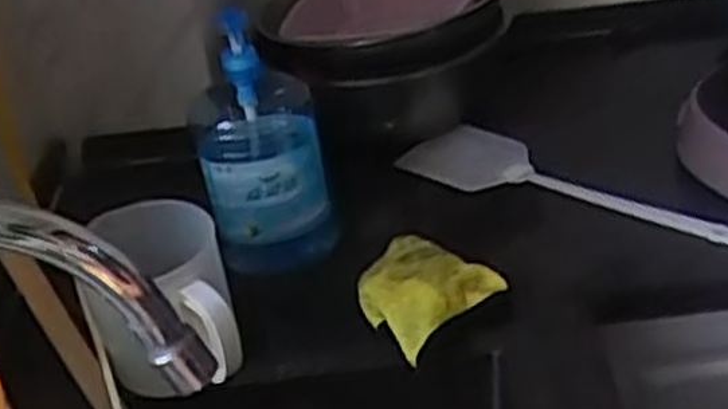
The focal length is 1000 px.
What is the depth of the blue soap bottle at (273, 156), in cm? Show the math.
Edges: (226, 8), (287, 270)
Physical size ≈ 26.3 cm
Size in the image = sqrt((287 - 226)^2 + (270 - 8)^2) = 269 px
Distance from the camera = focal length * physical size / size in the image = 1000 * 26.3 / 269 = 97.8 cm
